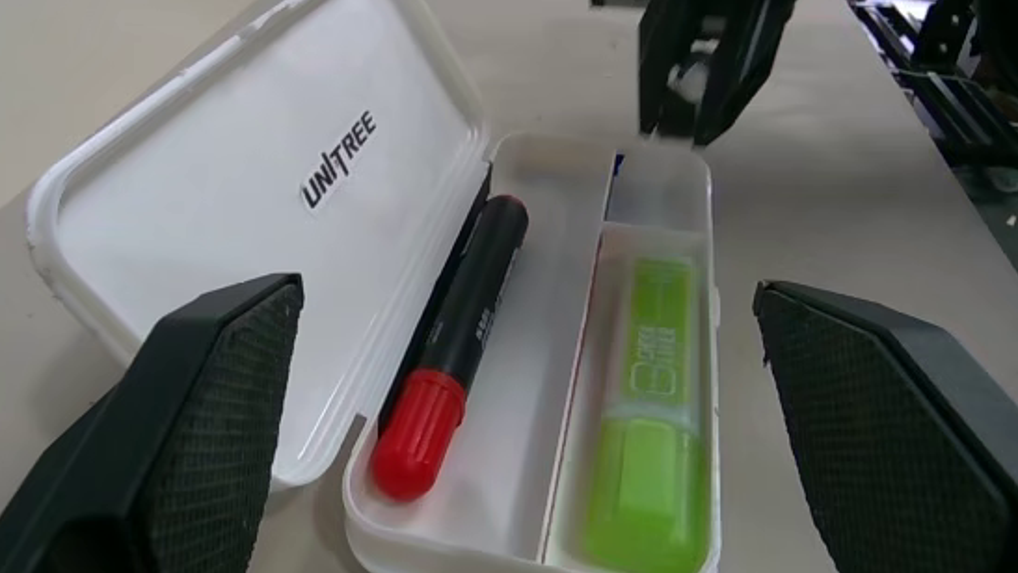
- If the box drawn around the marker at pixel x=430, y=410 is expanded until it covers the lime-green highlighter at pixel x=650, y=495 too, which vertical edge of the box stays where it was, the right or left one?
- left
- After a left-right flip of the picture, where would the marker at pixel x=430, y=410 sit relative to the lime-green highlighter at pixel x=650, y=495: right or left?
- right
